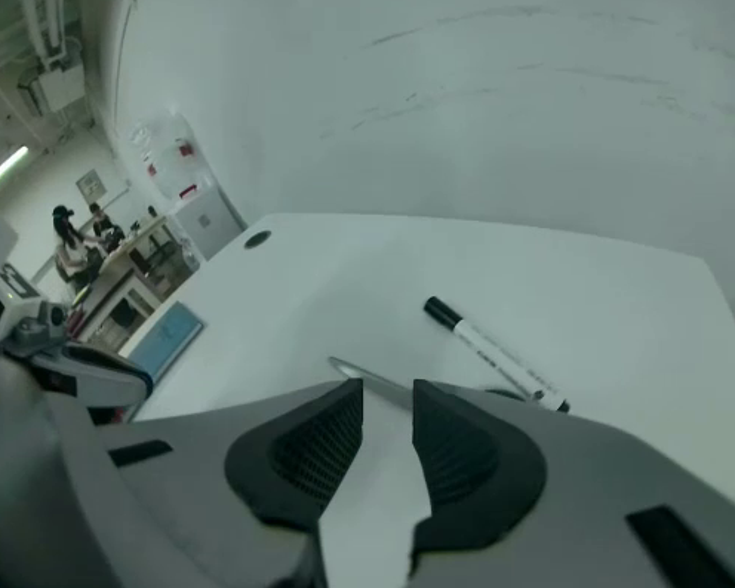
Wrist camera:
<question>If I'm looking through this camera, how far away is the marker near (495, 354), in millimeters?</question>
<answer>That's 165 millimeters.</answer>
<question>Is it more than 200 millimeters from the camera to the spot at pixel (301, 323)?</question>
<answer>yes</answer>
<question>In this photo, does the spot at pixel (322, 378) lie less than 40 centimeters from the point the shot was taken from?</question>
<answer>yes</answer>
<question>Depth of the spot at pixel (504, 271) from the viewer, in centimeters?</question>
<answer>Estimated at 22.0 centimeters.</answer>
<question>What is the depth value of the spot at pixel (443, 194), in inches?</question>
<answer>18.8 inches, roughly.</answer>
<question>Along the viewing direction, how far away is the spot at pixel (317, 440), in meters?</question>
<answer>That's 0.073 meters.</answer>
